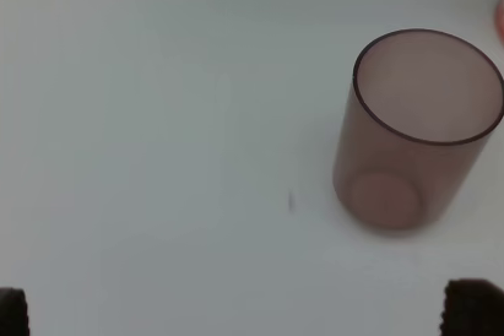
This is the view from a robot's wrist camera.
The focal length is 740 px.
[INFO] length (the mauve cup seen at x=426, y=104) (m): 0.102
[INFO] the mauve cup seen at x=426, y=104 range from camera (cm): 37.6
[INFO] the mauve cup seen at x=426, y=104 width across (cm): 6.3
